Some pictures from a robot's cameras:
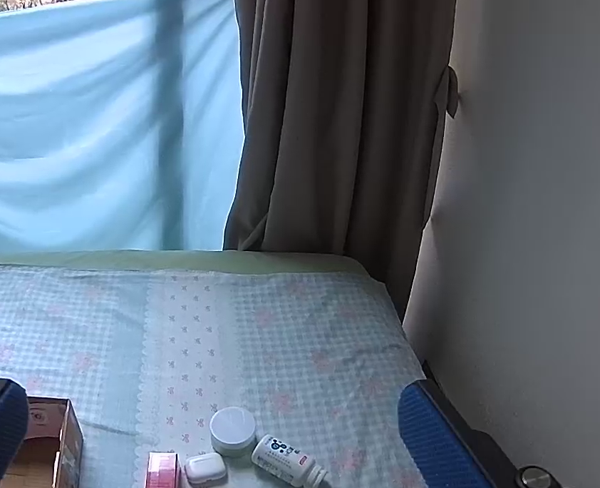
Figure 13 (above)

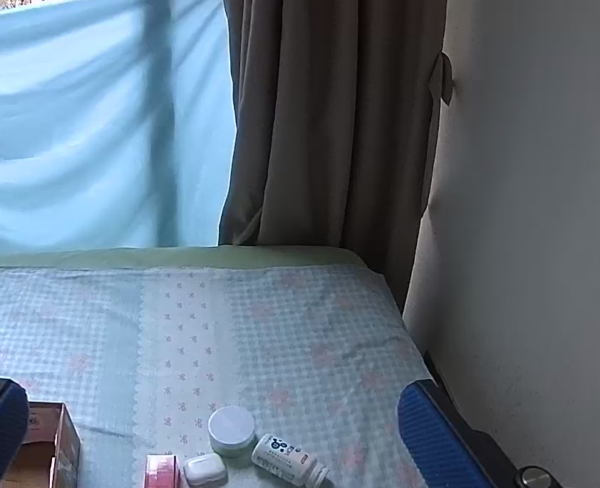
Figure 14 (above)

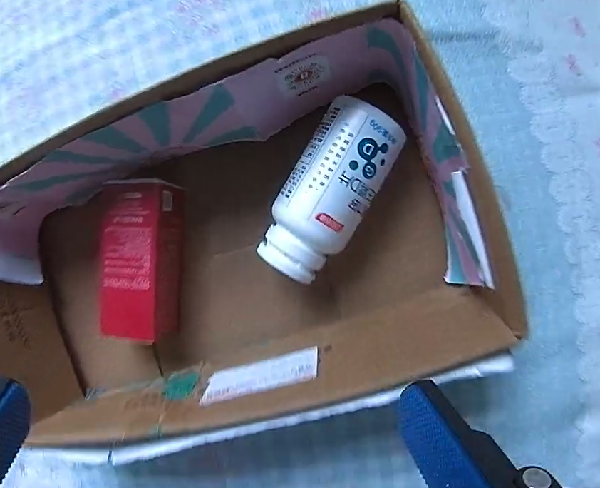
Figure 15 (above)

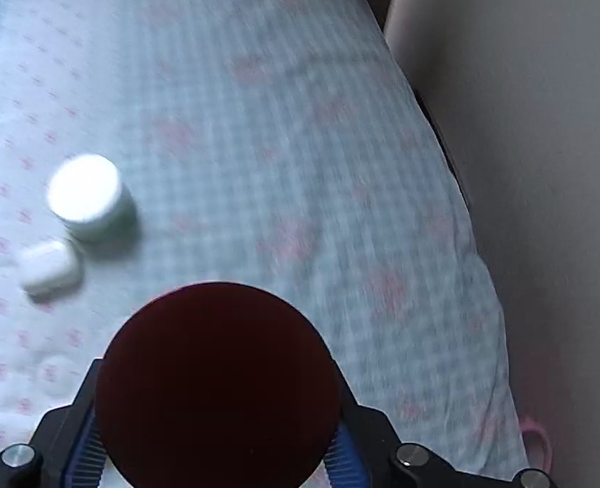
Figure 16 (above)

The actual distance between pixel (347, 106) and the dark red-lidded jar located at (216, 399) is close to four hundred forty-one millimetres.
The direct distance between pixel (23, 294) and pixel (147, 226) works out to one hundred thirty-two millimetres.
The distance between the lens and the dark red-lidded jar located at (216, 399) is seventy-nine millimetres.
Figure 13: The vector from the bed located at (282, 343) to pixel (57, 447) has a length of four hundred forty-eight millimetres.
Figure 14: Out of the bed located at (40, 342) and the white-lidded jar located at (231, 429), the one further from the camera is the bed.
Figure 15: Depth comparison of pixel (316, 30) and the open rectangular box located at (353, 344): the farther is the open rectangular box located at (353, 344).
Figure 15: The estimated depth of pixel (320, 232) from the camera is two hundred forty-one millimetres.
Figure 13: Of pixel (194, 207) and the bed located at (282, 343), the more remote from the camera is pixel (194, 207).
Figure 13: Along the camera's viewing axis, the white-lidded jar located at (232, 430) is six hundred millimetres out.
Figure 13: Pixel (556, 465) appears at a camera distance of five hundred seventy-eight millimetres.
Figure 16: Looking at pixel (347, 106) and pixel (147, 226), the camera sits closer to pixel (147, 226).
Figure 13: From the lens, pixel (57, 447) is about five hundred forty-one millimetres away.
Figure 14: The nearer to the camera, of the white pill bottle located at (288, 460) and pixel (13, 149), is the white pill bottle located at (288, 460).
